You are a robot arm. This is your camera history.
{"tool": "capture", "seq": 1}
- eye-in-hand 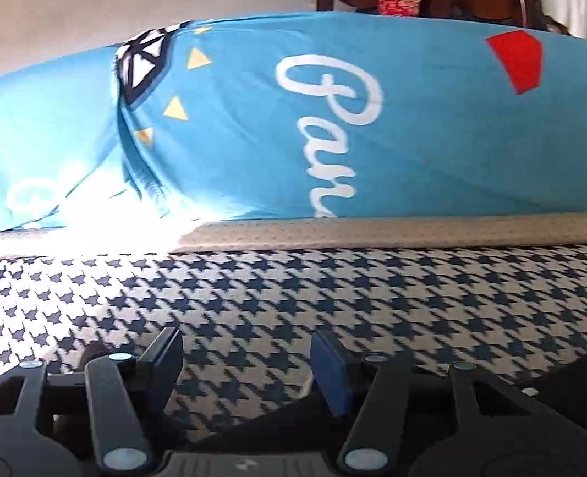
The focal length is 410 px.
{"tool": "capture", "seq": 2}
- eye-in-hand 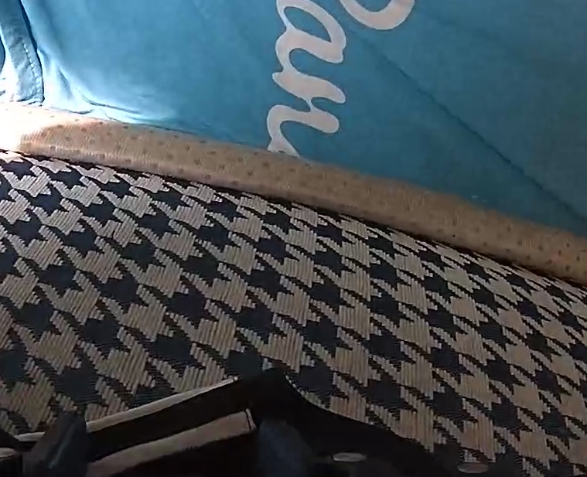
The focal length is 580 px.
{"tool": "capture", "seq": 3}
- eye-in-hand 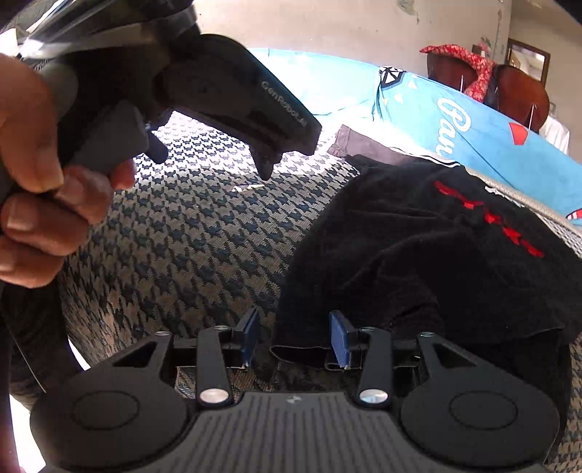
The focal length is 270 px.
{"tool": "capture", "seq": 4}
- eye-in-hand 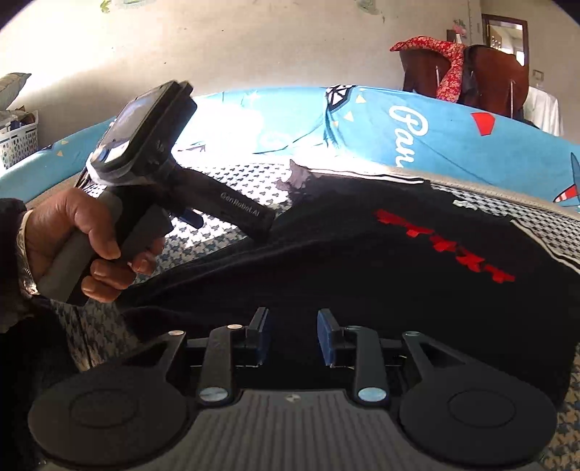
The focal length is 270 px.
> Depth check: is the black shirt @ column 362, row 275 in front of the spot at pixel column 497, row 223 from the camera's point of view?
yes
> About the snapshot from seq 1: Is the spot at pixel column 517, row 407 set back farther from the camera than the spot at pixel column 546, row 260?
no
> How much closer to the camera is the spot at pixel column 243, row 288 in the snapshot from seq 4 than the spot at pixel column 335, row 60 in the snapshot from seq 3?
22.3 cm
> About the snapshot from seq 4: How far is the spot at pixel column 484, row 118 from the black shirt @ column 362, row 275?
47.0 cm
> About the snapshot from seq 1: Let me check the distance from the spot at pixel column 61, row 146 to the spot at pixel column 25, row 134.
4.8 cm
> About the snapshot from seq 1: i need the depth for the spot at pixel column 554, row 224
30.6 cm
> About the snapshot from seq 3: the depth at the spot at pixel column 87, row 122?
7.6 cm
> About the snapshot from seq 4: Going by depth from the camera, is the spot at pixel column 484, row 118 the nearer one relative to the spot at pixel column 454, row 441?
no
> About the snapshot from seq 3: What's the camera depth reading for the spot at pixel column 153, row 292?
17.3 cm
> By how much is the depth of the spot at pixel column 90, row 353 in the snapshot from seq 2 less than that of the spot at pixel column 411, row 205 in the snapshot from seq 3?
11.9 cm
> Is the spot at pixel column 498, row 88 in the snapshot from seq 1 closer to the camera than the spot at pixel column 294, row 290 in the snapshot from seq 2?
no
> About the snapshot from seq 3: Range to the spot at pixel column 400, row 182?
33.5 cm
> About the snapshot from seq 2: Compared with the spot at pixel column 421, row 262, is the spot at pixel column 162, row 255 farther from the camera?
no
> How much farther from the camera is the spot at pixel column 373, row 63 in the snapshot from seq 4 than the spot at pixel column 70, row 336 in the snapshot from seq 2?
104.2 cm
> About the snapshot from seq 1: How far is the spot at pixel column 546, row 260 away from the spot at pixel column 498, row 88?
14.3 cm
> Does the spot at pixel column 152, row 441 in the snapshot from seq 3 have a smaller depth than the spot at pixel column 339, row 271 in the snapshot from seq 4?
yes
